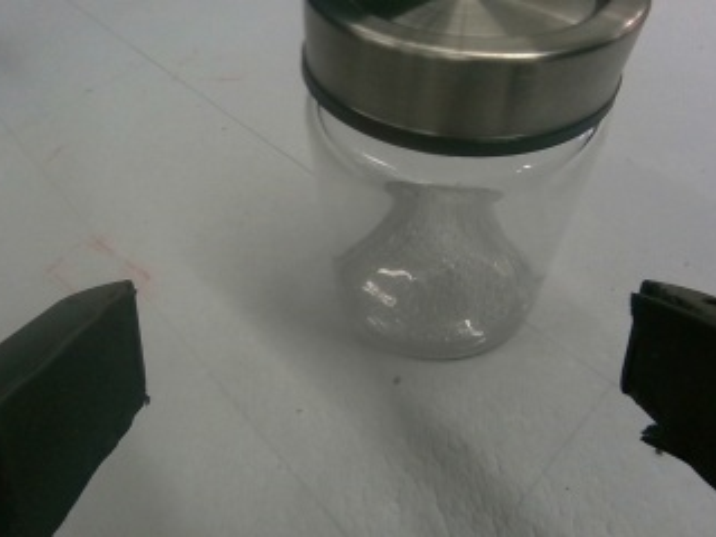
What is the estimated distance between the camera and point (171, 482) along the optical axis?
0.490 ft

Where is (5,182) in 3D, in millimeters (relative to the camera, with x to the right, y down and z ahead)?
(-179, -44, 237)

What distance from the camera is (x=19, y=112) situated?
10.70 inches

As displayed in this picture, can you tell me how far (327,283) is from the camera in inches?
7.48

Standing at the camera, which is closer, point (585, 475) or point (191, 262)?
point (585, 475)

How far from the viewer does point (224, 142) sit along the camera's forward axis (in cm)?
24.5

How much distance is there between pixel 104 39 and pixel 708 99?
13.90 inches

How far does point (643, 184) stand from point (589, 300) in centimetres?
6.8

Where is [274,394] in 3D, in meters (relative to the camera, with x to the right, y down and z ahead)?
(-0.029, 0.043, 0.164)

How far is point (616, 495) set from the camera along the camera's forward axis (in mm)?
140

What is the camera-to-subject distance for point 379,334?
0.173 meters

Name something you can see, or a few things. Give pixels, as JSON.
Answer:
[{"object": "jar", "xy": [457, 177]}]

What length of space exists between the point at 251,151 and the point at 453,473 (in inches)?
6.75

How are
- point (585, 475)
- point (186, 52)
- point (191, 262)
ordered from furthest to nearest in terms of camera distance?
point (186, 52)
point (191, 262)
point (585, 475)

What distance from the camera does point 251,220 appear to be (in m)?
0.211

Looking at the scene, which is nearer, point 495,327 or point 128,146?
point 495,327

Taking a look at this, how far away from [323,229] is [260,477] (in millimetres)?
101

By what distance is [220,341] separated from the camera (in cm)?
17.7
